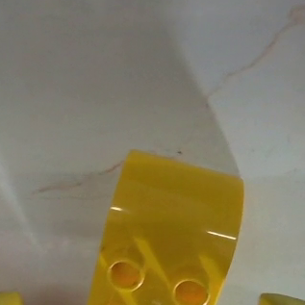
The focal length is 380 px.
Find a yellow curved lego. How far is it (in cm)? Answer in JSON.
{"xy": [166, 267], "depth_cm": 9.0}
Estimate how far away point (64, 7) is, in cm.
9.6
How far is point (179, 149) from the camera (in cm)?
10.2
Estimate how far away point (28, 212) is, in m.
0.115
